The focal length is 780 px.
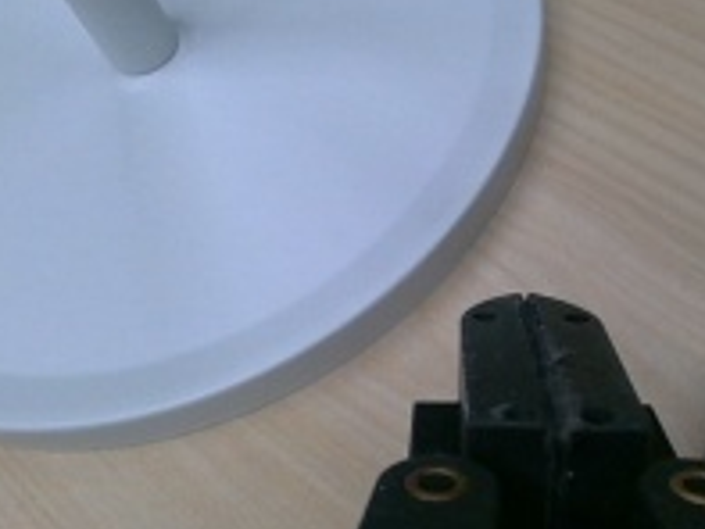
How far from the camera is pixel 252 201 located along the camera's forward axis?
185 mm

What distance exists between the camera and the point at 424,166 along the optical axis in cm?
17.6

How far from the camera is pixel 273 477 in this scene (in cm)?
16.0

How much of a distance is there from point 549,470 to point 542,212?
10.7 centimetres

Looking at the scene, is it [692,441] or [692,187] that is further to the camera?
[692,187]

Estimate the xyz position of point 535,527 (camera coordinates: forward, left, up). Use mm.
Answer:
(75, -18, -26)

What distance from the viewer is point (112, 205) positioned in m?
0.196

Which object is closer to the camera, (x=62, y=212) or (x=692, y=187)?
(x=692, y=187)

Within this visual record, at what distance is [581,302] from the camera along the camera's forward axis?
161 mm

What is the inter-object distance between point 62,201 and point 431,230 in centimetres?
9.4

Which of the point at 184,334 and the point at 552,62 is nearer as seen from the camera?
the point at 184,334

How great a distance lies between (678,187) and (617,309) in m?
0.033

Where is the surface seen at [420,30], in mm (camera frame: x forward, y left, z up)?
(197, -18, 59)

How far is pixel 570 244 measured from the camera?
0.550 ft

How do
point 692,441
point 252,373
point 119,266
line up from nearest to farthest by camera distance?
point 692,441, point 252,373, point 119,266

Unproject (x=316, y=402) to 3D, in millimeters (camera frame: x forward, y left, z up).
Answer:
(166, 7, -29)

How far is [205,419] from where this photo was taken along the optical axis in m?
0.168

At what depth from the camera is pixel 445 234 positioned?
16.5 centimetres

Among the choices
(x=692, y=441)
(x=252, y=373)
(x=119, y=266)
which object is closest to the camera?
(x=692, y=441)

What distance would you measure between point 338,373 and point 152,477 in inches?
1.75

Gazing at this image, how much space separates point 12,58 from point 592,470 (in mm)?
211

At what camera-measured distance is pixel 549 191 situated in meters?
0.175

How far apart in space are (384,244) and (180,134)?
66 mm
